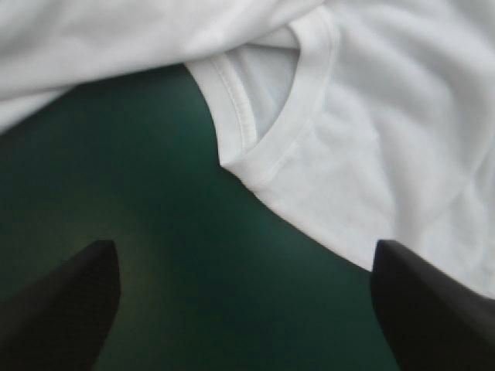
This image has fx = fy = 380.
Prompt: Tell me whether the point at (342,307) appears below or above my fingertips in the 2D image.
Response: below

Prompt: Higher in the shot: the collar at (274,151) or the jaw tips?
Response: the collar at (274,151)

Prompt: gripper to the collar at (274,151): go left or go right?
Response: right

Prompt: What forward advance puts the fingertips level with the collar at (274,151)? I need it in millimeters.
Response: 126 millimeters

